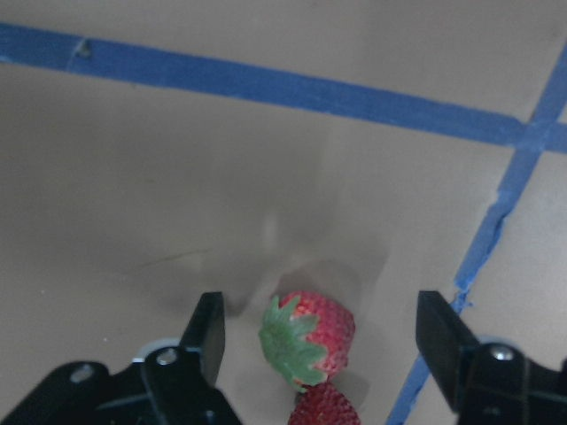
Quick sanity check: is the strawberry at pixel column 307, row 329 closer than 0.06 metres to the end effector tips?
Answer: Yep.
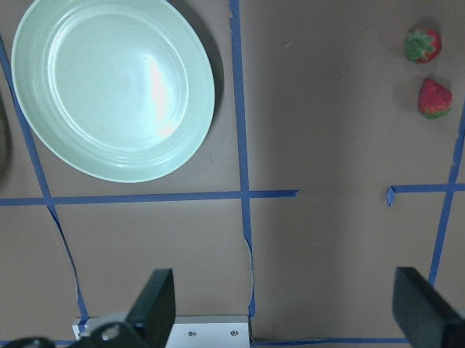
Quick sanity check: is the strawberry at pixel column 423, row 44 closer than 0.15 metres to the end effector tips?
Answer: Nope.
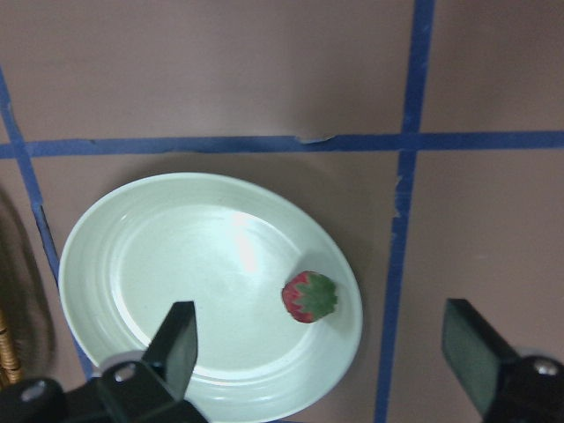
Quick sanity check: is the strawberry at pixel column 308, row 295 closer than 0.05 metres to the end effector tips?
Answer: Nope.
